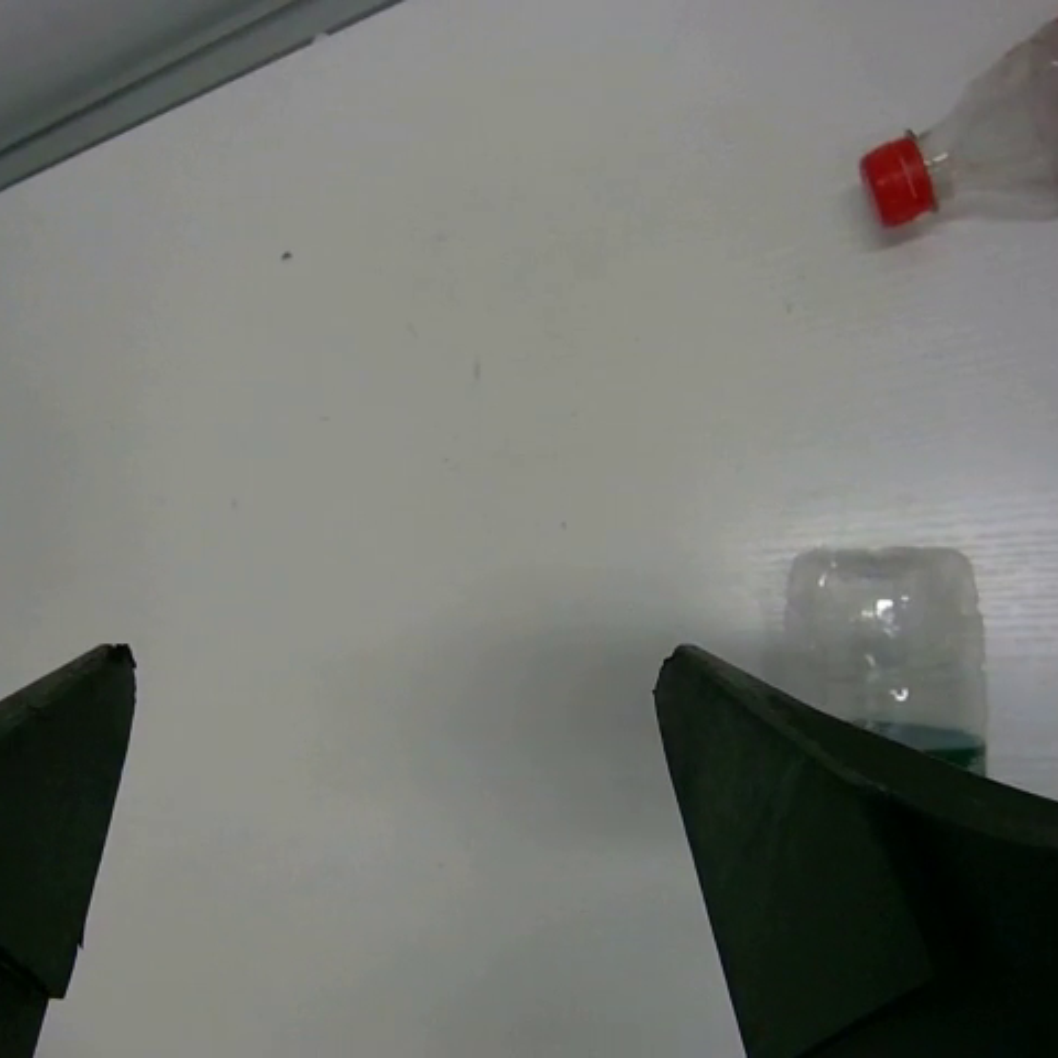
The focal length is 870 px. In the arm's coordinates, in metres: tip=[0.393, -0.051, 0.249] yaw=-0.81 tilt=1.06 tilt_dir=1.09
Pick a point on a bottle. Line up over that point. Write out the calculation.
Bottle: at (887, 651)
Spot straight below the gripper: (702, 648)
Error right in the image ≈ 0.071 m
Error up in the image ≈ -0.001 m
Image right, in the arm's axes = (cos(yaw), sin(yaw)) = (cos(-0.81), sin(-0.81)) = (0.689, -0.724)
Image up, in the arm's axes = (-sin(yaw), cos(yaw)) = (0.724, 0.689)
Move = error right × image right + error up × image up = 0.071 × (0.689, -0.724) + (-0.001) × (0.724, 0.689) = (0.048, -0.052) m
Target = tip + move = (0.393, -0.051) + (0.048, -0.052) = (0.441, -0.103) m
Length of the move = √(0.048² + (-0.052)²) = 0.071 m
Lined up to begin with (within 0.02 m)? 0.071 ≥ 0.02, so no
